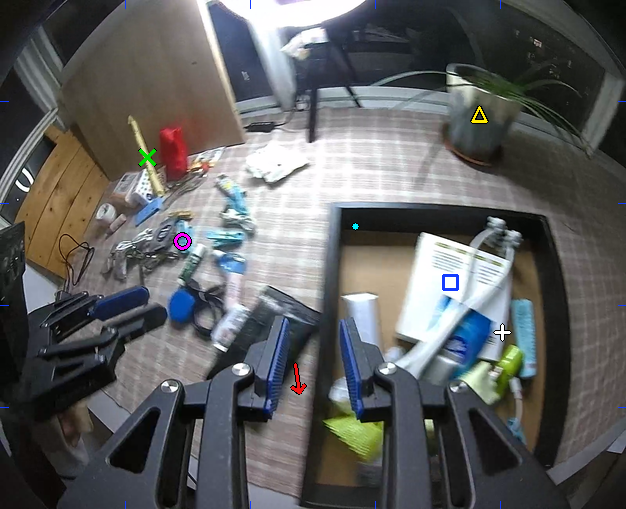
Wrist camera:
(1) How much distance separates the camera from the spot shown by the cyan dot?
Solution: It's roughly 30.9 cm from the lens.
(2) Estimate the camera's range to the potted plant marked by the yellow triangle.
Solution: Close to 24.8 cm.
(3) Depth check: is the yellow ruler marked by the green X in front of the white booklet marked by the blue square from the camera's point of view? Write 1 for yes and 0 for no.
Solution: 0
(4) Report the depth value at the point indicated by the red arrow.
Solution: Depth: 24.6 cm.
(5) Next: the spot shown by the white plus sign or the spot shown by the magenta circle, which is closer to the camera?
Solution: I'd say the spot shown by the white plus sign.
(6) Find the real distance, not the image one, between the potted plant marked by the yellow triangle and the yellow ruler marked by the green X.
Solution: 65.7 cm or so.
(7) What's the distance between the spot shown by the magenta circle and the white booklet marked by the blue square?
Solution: Around 39.0 cm, point to point.
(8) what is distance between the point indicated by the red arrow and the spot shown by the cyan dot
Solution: Just about 21.6 cm.
